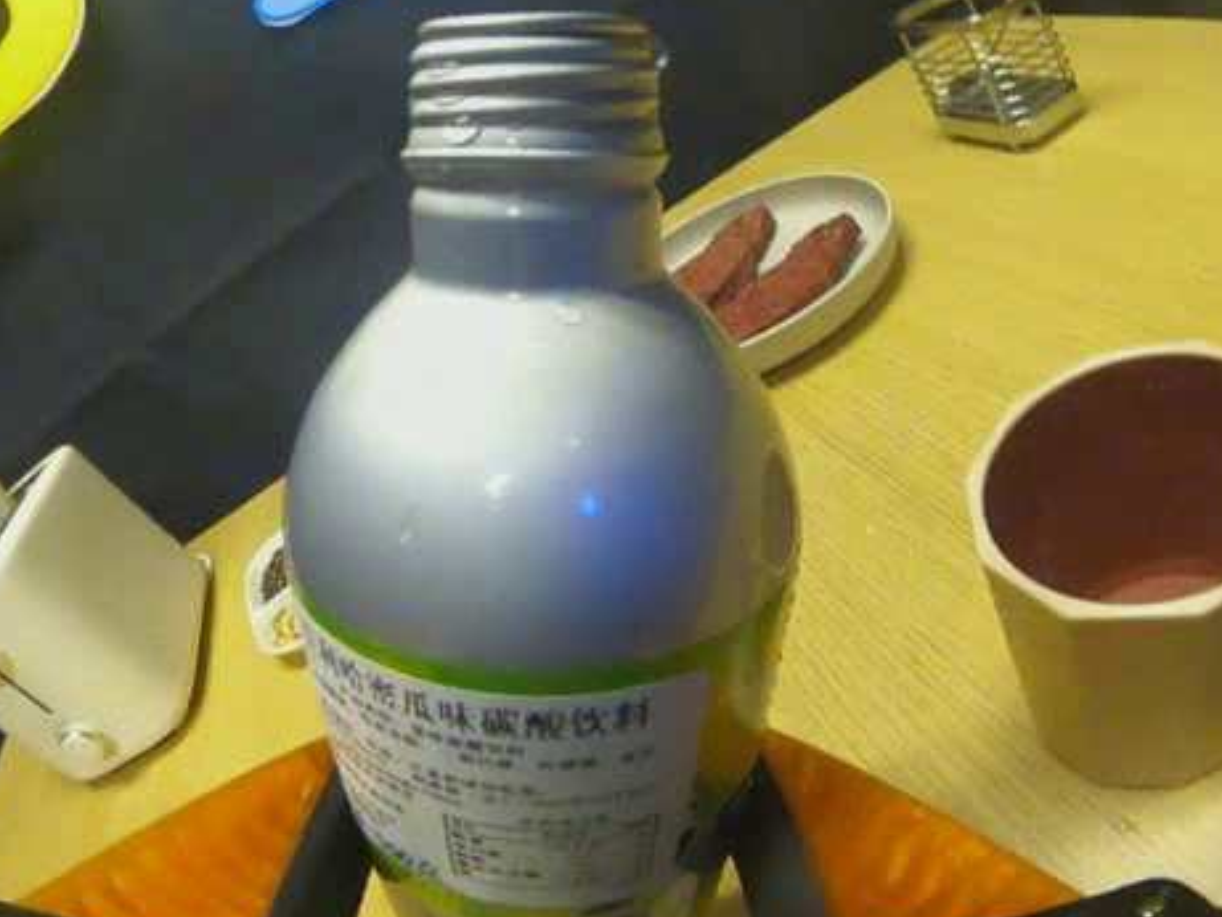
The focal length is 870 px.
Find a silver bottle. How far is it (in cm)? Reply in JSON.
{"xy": [542, 475], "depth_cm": 8.2}
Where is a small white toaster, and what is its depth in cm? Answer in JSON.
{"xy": [59, 613], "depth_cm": 39.9}
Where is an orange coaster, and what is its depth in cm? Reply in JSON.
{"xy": [926, 860], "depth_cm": 9.2}
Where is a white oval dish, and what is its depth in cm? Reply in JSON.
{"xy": [788, 263], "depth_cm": 45.4}
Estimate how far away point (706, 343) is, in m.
0.094
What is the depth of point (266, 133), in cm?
67.2
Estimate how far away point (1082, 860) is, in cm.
16.2
